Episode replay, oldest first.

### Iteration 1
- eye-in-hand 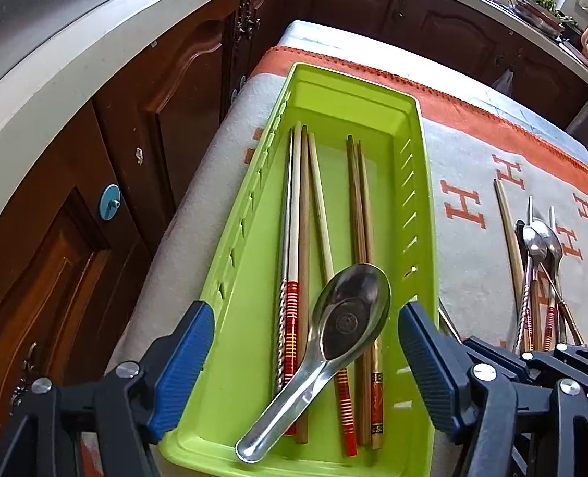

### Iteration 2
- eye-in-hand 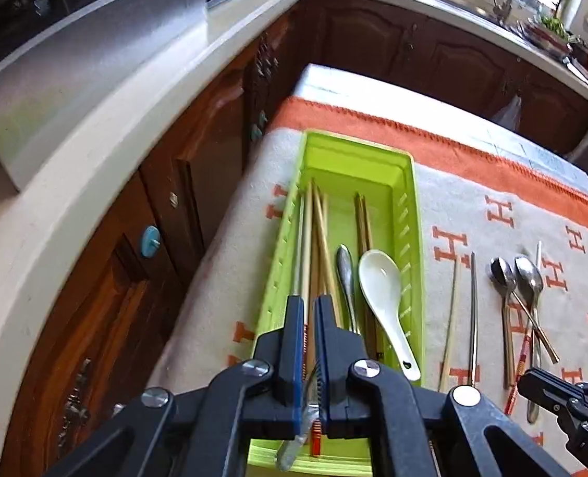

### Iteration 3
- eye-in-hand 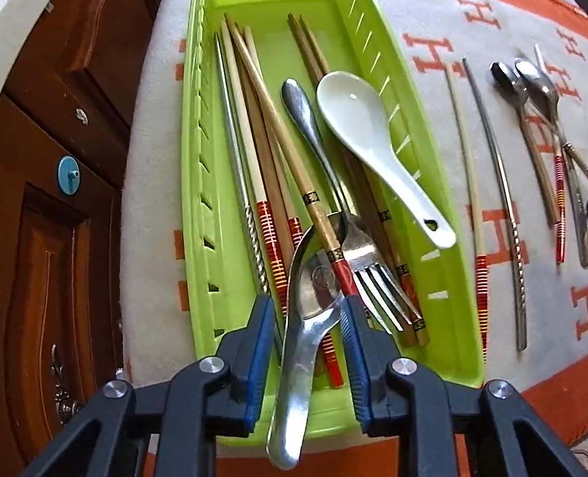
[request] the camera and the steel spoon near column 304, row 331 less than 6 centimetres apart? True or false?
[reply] False
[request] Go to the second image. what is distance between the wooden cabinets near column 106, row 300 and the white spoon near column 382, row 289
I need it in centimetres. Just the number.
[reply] 27.0
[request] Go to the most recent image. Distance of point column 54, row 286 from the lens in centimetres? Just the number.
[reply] 22.2
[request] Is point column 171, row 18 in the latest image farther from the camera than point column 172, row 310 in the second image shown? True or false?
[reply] False
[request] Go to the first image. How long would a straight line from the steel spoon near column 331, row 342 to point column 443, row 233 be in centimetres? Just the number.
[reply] 14.4
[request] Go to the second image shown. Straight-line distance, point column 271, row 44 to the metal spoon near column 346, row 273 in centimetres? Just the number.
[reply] 55.2
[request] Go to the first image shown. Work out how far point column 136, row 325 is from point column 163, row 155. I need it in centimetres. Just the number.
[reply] 27.8
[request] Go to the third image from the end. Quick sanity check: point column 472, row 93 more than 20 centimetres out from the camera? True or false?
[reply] True
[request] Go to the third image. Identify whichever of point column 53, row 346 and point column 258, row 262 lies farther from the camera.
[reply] point column 53, row 346
